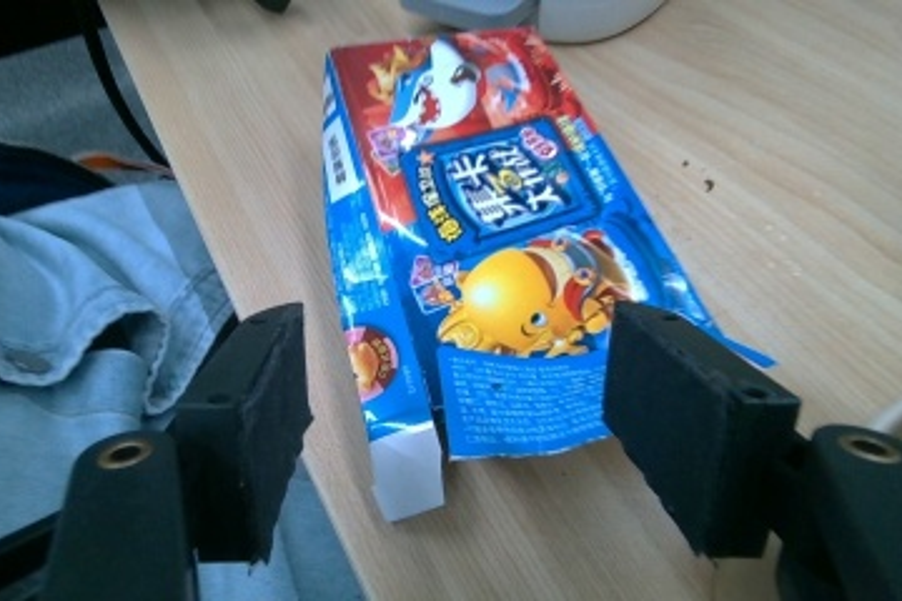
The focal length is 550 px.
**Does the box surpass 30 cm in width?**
no

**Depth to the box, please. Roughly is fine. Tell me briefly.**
Estimated at 19 cm.

